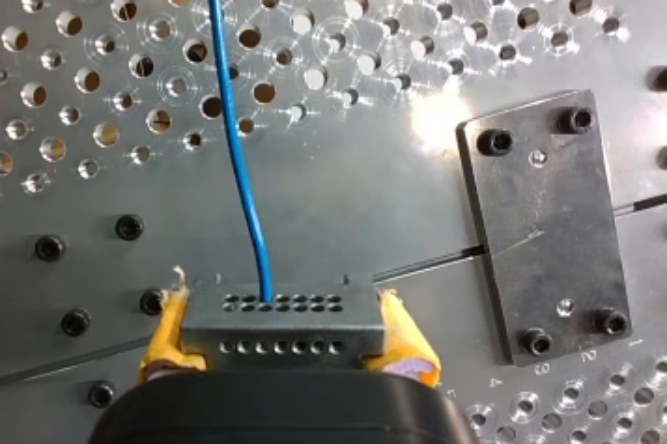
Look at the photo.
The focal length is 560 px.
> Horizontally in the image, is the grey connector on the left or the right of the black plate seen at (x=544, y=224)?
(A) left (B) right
A
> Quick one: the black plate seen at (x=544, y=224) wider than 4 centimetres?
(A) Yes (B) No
A
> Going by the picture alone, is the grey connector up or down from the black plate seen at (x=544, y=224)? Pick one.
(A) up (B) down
B
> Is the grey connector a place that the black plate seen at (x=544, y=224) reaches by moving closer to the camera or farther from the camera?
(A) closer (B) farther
A
